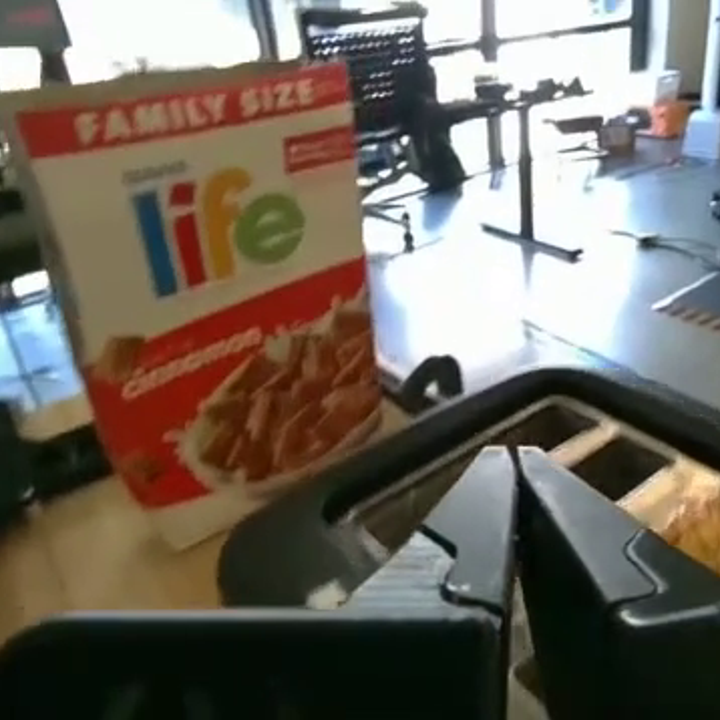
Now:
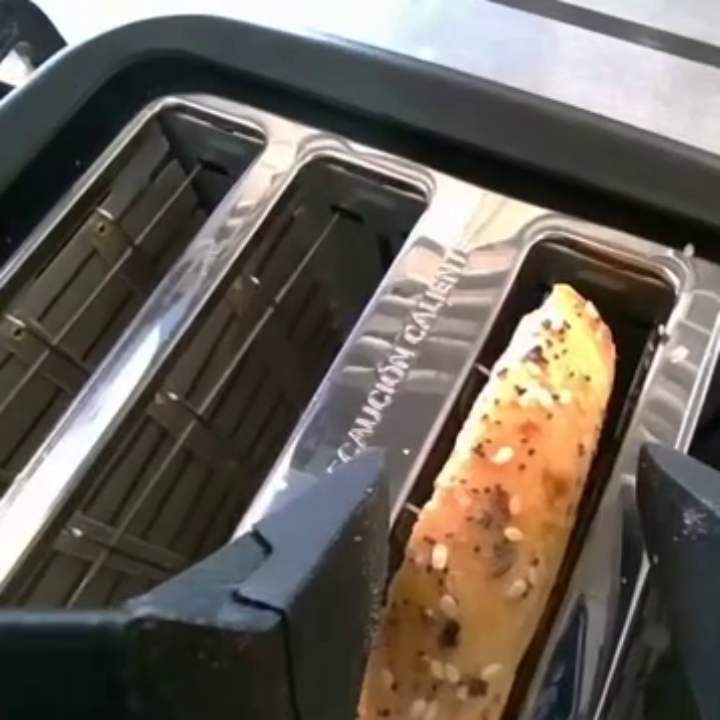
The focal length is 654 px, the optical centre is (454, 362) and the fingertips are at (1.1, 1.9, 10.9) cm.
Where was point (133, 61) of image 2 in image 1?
[542, 381]
